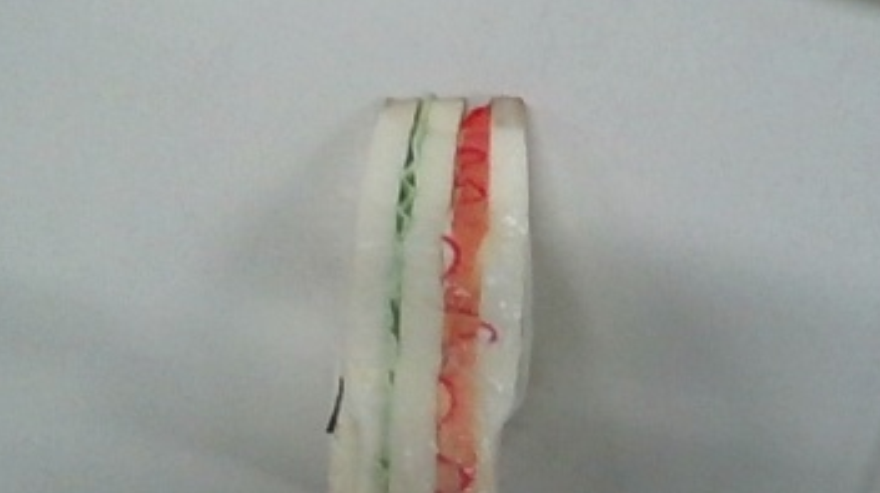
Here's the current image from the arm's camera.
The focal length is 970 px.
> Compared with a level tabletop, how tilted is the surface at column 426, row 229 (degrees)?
about 38 deg
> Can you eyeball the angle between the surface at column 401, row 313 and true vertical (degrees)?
about 68 deg
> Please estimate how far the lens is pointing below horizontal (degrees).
about 77 deg
